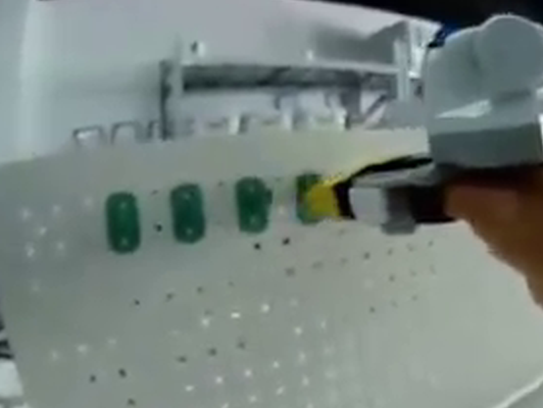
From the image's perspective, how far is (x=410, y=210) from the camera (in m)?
0.233

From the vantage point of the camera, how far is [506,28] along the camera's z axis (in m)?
0.155

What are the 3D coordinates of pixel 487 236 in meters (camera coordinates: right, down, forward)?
(0.109, 0.016, 0.191)

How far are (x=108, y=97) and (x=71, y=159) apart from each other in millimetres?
2581

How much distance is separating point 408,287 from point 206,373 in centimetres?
21.1

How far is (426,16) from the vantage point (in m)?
3.358

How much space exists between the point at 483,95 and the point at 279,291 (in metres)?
0.228

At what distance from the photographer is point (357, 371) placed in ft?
1.208

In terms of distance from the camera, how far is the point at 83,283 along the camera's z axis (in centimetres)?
28.6

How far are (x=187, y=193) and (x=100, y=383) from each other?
0.163 m

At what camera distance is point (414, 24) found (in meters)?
2.828

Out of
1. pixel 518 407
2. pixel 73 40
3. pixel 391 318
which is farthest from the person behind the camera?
pixel 73 40

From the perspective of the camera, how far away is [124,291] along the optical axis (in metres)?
0.297

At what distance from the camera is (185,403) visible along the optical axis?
0.311 m

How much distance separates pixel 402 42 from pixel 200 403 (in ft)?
9.551

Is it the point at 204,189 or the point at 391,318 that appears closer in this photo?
the point at 204,189

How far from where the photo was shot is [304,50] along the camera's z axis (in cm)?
305.2

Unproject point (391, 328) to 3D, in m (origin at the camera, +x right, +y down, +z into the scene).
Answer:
(0.114, 0.122, 0.381)

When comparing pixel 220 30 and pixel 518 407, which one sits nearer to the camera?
pixel 518 407

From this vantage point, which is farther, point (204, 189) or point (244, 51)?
point (244, 51)

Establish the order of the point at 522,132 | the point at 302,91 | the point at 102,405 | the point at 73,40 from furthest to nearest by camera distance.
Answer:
1. the point at 302,91
2. the point at 73,40
3. the point at 102,405
4. the point at 522,132

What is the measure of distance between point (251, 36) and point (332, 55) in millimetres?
669

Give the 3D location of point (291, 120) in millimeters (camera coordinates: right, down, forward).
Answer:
(101, -483, 2407)
